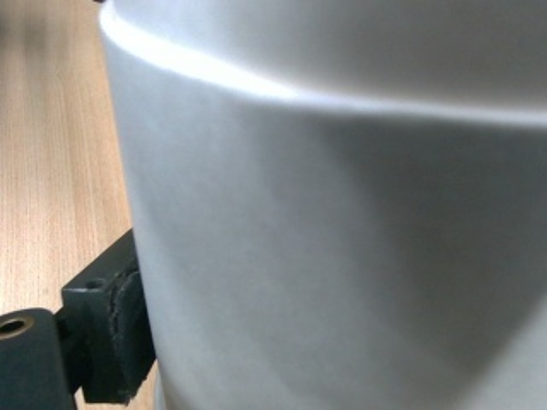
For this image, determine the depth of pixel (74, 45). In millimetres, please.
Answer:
266
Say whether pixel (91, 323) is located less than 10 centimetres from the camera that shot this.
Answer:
Yes
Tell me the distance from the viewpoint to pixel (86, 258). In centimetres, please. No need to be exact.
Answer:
19
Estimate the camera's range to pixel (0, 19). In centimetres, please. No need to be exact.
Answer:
27
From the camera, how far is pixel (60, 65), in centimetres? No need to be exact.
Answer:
26
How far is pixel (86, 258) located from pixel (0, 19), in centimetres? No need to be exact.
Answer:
20
